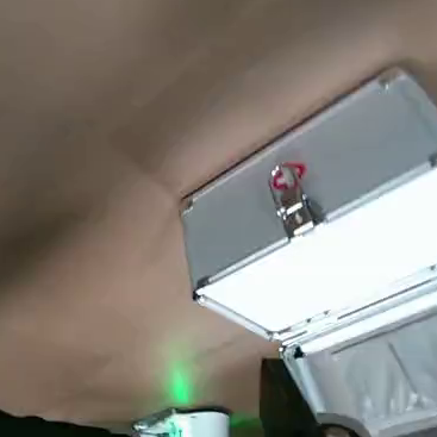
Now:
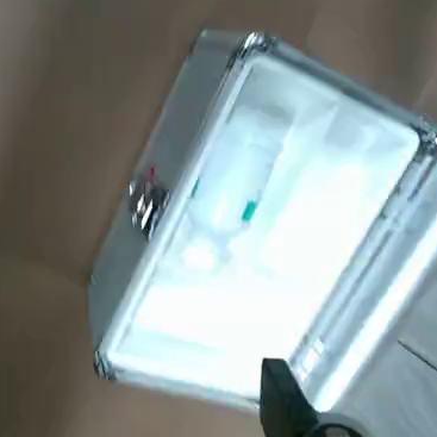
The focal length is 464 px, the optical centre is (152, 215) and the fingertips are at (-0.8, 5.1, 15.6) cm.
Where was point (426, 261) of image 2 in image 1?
[436, 302]
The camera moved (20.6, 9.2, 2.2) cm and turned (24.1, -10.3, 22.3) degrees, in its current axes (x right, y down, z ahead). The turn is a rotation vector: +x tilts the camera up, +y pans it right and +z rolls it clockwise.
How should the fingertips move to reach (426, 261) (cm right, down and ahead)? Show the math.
In image 1: (436, 302)
Lens distortion: small
Corrected for the turn = (436, 302) rotated by (-24.1, 10.3, -22.3) degrees = (680, 381)
Disparity in x = 680 - 426 = 254 px
Pixels from centre = 680 - 152 = 528 px
Depth = (focal length * move right - pixels from centre * move ahead) / disparity = (464 * 20.6 - 528 * 2.2) / 254 = (9558.4 - 1161.6) / 254 = 8396.8 / 254 = 33.1 cm
Right of the camera: about 19.8 cm
Down from the camera: about 3.3 cm
From the fingertips = (right, down, depth) - fingertips = (19.8, 3.3, 33.1) - (-0.8, 5.1, 15.6) = (20.6, -1.8, 17.5) cm
Between the fingers? no
